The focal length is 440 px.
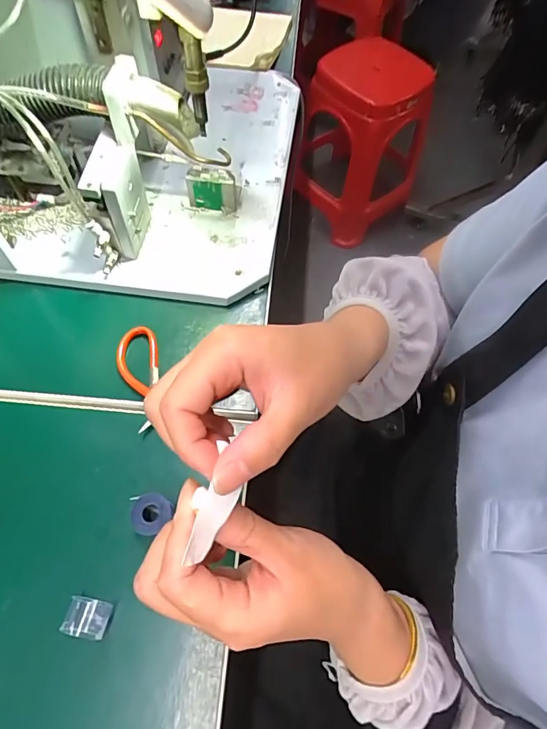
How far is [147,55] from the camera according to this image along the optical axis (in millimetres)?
437

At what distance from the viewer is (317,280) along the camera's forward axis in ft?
4.772

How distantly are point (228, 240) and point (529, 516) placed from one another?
0.361 metres

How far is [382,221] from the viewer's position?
1479 millimetres

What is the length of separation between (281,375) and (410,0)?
1.777 m

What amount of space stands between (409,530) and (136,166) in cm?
39.0

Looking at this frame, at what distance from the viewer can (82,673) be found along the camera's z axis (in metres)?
0.299

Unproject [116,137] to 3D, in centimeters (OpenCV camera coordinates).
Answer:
(-13.7, -19.8, 38.1)

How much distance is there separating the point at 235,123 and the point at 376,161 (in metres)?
0.848

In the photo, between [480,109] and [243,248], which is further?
[480,109]

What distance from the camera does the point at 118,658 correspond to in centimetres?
30.2

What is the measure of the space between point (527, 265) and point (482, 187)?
143.0 centimetres

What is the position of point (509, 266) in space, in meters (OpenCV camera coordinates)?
(0.138, -0.057, 0.256)

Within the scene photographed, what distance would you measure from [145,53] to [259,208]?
0.599 ft

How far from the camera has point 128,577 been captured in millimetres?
321

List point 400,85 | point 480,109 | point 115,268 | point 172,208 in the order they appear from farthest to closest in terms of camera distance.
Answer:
point 480,109
point 400,85
point 172,208
point 115,268

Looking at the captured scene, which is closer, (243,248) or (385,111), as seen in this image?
(243,248)

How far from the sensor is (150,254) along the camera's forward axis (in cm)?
44.5

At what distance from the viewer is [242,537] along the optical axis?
0.199m

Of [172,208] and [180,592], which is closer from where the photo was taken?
[180,592]

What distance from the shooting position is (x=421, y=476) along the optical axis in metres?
0.306

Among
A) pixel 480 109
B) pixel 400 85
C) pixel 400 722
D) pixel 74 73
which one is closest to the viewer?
pixel 400 722

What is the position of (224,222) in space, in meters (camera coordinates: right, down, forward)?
(-0.052, -0.152, 0.469)
